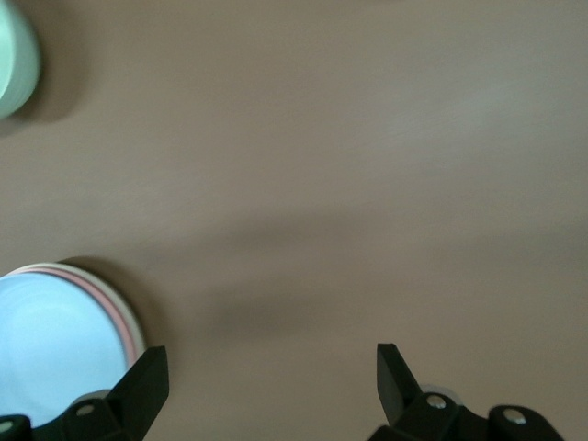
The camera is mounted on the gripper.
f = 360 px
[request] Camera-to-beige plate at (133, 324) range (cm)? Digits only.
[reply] 35.9
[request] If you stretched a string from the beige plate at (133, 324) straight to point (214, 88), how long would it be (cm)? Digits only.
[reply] 24.9
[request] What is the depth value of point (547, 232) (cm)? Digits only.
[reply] 31.9
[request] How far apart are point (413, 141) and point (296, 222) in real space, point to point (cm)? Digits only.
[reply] 13.3
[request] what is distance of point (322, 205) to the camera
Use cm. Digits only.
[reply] 34.0
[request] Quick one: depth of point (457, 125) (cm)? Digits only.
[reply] 31.9
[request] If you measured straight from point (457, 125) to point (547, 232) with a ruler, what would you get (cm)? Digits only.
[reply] 12.7
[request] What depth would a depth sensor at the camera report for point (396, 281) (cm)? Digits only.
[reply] 34.0
